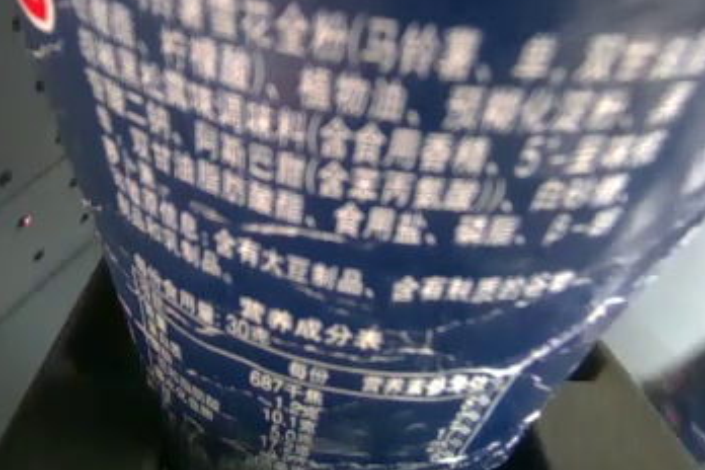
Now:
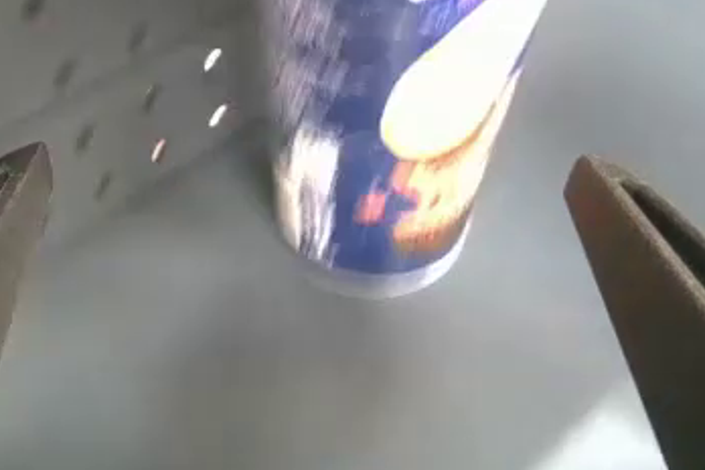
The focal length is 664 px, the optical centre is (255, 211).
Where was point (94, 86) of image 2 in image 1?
out of view
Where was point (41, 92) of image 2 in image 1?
out of view
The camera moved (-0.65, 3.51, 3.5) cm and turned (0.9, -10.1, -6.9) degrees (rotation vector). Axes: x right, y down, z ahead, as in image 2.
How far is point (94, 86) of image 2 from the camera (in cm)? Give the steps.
Match in image 1: out of view, so can't triangulate
Depth by eye ≈ 19.2 cm
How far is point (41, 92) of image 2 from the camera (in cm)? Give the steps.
Match in image 1: out of view, so can't triangulate
Depth by eye ≈ 18.1 cm
